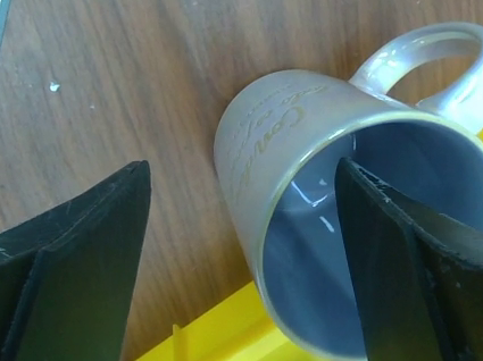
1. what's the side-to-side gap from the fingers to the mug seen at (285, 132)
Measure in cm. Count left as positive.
-1.5
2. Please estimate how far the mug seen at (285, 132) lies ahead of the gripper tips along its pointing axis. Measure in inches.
0.4
